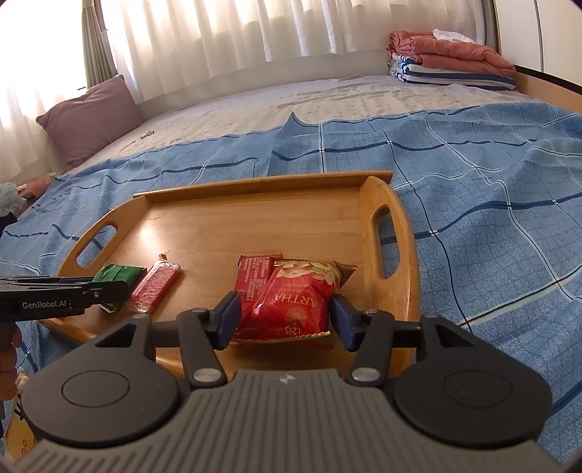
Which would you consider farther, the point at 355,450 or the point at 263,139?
the point at 263,139

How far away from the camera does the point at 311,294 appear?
134mm

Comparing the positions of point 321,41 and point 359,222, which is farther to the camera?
point 321,41

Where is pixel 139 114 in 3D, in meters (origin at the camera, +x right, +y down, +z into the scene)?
(-0.953, -0.753, 1.424)

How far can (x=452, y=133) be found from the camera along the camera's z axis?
0.412m

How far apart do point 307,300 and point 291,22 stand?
1.481 metres

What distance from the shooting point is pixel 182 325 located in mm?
82

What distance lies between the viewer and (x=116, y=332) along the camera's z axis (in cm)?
7.1

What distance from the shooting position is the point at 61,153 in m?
0.993

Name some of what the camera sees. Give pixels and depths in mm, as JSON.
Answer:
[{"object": "green packet", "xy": [118, 273], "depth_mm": 228}, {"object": "dark red bar", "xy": [253, 278], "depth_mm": 200}, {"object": "red peanut bag", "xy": [295, 298], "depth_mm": 132}, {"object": "tray", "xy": [255, 218], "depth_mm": 295}, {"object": "mauve pillow", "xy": [91, 116], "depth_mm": 1090}]

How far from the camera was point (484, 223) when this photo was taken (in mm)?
205

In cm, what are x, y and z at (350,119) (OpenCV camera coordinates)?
(14.6, -26.8, 59.2)

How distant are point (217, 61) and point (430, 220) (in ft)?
4.914

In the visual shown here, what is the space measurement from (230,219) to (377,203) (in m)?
0.159

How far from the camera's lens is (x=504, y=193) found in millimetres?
223

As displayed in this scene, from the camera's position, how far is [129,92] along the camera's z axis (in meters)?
1.333

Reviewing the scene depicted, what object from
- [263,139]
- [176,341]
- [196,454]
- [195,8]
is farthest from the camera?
[195,8]

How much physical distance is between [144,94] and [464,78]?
1.764 meters
